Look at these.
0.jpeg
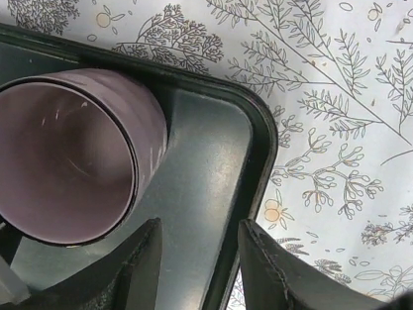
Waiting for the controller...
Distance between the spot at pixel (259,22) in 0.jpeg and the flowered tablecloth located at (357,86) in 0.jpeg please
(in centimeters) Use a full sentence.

In the real scene, the spot at pixel (259,22) in 0.jpeg and the flowered tablecloth located at (357,86) in 0.jpeg are separated by 7.3cm, point to point.

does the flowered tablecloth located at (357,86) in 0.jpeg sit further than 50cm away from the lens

no

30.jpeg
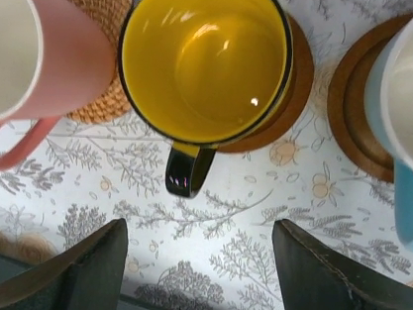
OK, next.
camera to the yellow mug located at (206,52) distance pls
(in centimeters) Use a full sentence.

The yellow mug located at (206,52) sits 27.5cm from the camera.

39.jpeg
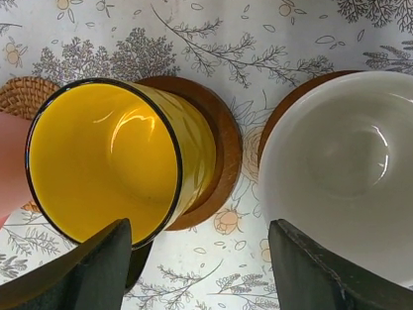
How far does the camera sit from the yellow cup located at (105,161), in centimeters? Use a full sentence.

From where the picture was taken, the yellow cup located at (105,161) is about 27.2cm away.

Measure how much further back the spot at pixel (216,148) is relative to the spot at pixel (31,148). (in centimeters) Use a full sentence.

Depth-wise, the spot at pixel (216,148) exceeds the spot at pixel (31,148) by 5.7cm.

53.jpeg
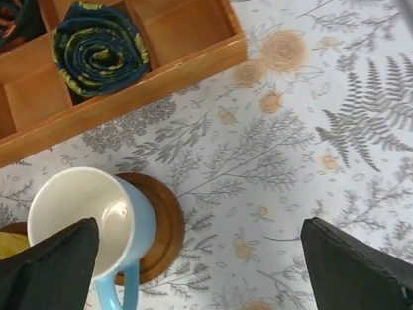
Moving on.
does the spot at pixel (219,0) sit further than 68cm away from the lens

no

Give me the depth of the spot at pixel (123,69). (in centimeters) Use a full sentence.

In camera coordinates, the spot at pixel (123,69) has a depth of 37.6cm.

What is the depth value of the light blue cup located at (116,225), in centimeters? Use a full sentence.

The camera sees the light blue cup located at (116,225) at a depth of 36.6cm.

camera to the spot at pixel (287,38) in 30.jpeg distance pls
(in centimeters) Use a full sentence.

The depth of the spot at pixel (287,38) in 30.jpeg is 18.2cm.

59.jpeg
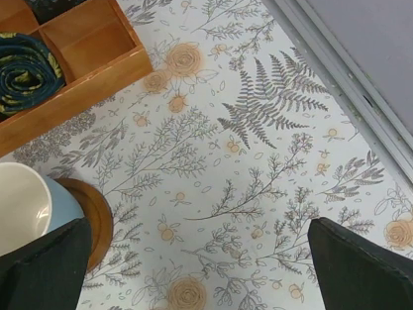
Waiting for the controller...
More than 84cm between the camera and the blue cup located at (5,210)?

no

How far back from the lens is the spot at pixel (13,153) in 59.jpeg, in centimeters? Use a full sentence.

Seen from the camera, the spot at pixel (13,153) in 59.jpeg lies at a depth of 44.0cm.

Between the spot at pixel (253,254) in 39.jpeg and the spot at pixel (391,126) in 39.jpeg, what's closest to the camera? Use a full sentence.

Of the spot at pixel (253,254) in 39.jpeg and the spot at pixel (391,126) in 39.jpeg, the camera is closer to the spot at pixel (391,126) in 39.jpeg.

